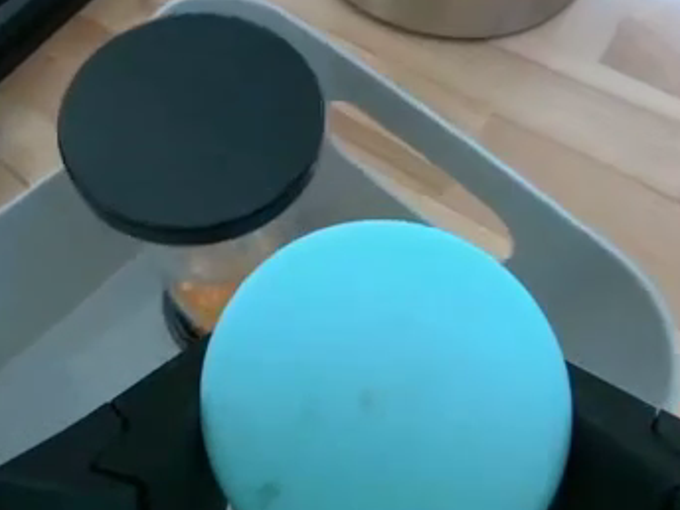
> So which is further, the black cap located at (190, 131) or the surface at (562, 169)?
The surface at (562, 169)
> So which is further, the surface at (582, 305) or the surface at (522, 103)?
The surface at (522, 103)
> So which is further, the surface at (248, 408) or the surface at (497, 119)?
The surface at (497, 119)
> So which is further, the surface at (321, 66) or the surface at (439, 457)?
The surface at (321, 66)
